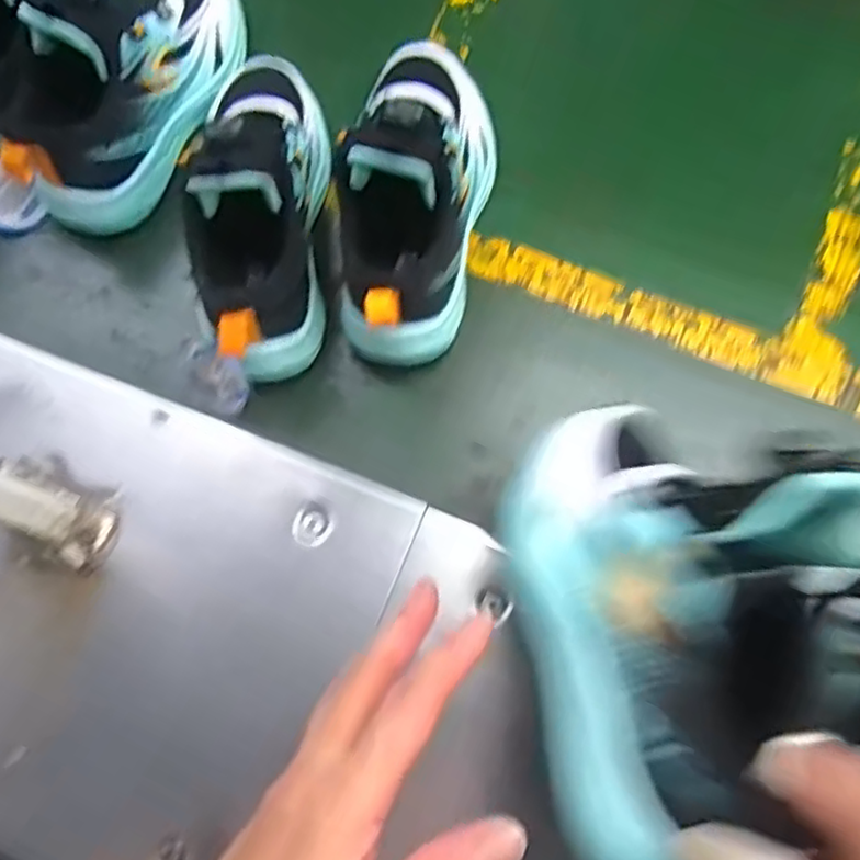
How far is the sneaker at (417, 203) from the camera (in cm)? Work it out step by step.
Edge pixels: (444, 45), (369, 361)
True span across the view ≈ 19.2 cm
Span in the image = √((444 - 369)² + (361 - 45)²) = 325 px
Focal length ≈ 750 px
Distance from the camera = focal length · true span / span in the image = 750 · 19.2 / 325 = 44.3 cm
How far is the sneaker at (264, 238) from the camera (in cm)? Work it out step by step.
Edge pixels: (260, 54), (249, 383)
True span across the view ≈ 18.8 cm
Span in the image = √((260 - 249)² + (383 - 54)²) = 329 px
Distance from the camera = focal length · true span / span in the image = 750 · 18.8 / 329 = 42.9 cm
